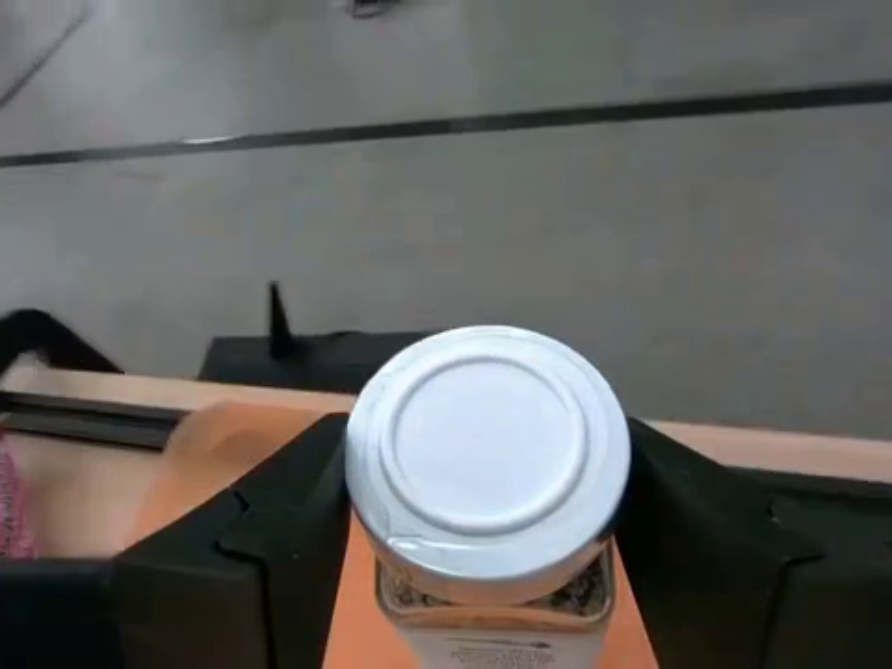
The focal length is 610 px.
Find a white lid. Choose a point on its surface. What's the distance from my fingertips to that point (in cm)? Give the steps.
Where the fingertips would meet: at (481, 439), depth ≈ 10.9 cm
White lid: at (489, 454), depth ≈ 9.0 cm
Ahead = object depth - fingertip depth = 9.0 - 10.9 = -1.9 cm
Right of the fingertips ≈ -0.1 cm
Down from the fingertips ≈ -0.1 cm
Distance = √(ahead² + right² + down²) = √((-1.9)² + (-0.1)² + (-0.1)²) = 1.9 cm
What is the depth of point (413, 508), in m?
0.088
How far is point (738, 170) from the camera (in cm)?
150.0
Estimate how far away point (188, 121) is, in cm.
230.7
